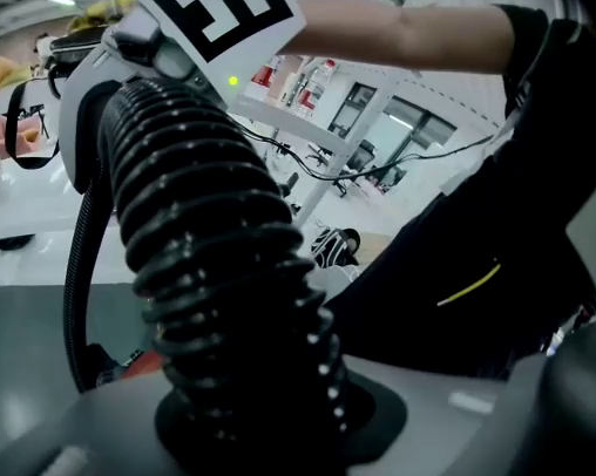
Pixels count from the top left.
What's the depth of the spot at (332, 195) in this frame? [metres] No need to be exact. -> 3.28m
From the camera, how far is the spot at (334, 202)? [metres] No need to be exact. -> 3.06m
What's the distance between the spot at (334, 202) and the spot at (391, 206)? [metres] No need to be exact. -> 1.27m
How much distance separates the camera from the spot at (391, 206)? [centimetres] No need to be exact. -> 341cm
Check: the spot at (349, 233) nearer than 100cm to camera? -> no
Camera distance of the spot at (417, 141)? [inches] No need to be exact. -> 134in
